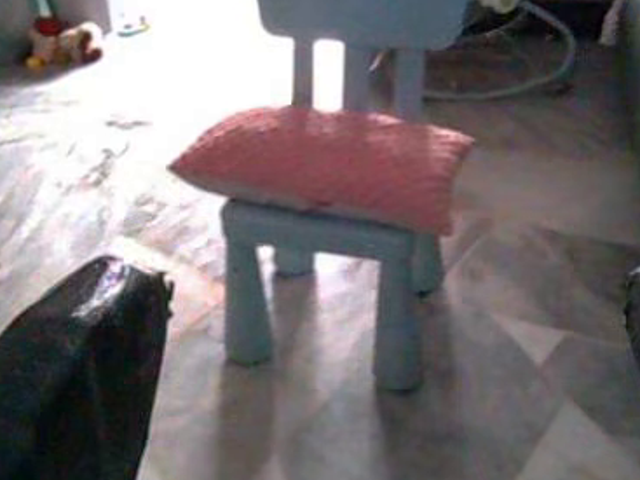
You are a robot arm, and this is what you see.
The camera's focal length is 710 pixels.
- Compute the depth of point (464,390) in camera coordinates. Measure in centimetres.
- Around 102.7 cm
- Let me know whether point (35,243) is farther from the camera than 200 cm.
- No
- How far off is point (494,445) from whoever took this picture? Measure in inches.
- Around 37.3 in
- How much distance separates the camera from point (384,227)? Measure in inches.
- Around 35.7 in
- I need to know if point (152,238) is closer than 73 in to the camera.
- Yes
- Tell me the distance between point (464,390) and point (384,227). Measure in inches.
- Around 11.5 in
